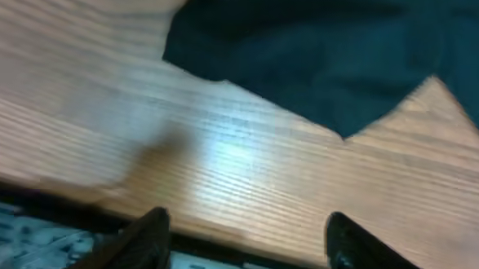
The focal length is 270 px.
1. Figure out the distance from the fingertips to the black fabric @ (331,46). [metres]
0.124 m away.
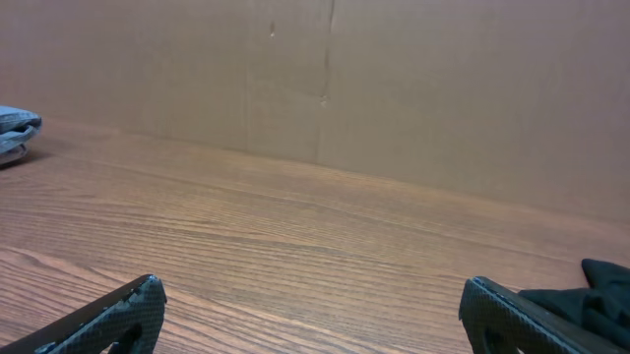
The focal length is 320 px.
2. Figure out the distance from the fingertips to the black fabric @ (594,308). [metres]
0.403 m away.
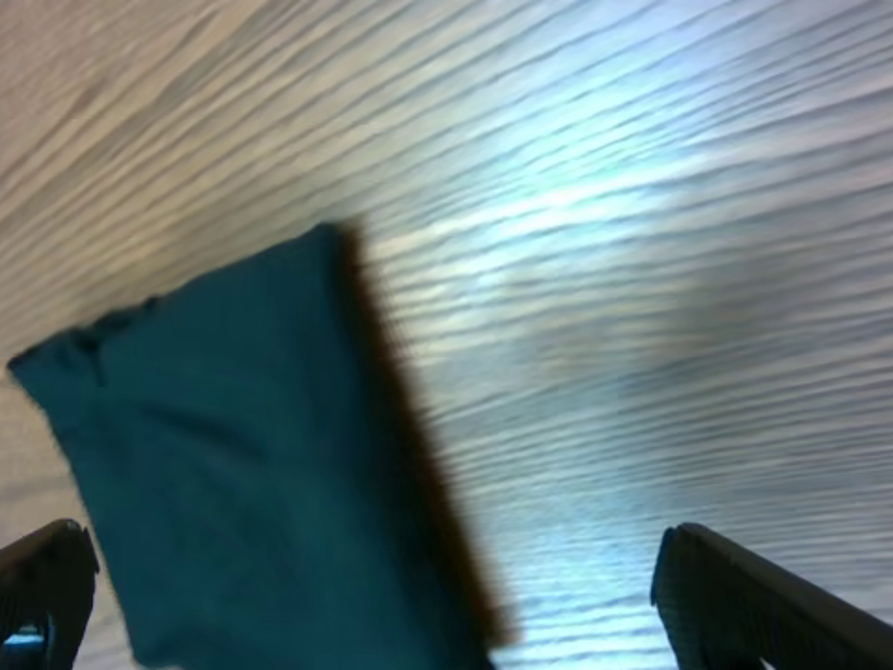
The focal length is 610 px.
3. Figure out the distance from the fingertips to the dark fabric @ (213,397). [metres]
0.174 m away.
